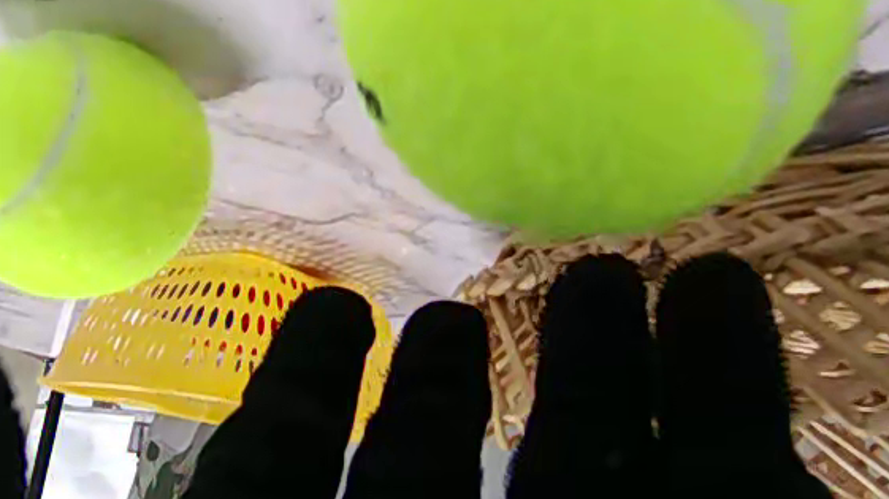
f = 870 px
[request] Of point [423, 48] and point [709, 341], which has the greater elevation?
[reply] Point [709, 341]
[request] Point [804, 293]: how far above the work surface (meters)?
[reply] 0.044 m
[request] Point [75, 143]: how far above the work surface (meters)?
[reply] 0.037 m
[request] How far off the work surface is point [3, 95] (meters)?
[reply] 0.028 m
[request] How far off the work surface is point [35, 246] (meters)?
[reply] 0.057 m
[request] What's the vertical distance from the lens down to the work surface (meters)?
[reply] 0.097 m
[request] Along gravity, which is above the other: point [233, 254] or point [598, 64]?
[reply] Point [598, 64]
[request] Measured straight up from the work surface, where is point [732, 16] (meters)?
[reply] 0.047 m
